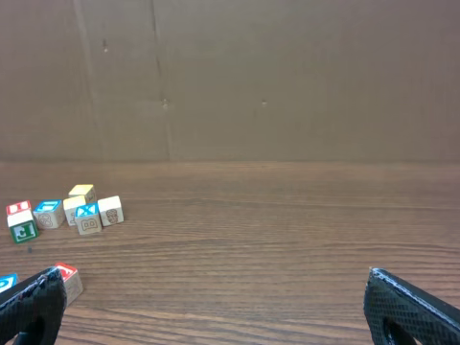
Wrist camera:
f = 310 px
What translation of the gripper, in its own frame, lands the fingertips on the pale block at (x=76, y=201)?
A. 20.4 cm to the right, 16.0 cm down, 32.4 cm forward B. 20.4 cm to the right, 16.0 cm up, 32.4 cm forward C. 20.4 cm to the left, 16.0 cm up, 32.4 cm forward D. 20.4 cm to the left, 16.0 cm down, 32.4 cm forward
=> D. 20.4 cm to the left, 16.0 cm down, 32.4 cm forward
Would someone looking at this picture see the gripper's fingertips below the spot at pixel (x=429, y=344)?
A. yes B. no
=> B. no
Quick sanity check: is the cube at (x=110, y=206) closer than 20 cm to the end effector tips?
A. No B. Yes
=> A. No
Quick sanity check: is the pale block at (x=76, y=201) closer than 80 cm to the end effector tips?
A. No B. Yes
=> B. Yes
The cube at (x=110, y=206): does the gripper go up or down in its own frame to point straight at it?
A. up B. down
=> B. down
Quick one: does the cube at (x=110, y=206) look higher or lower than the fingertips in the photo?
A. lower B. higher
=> B. higher
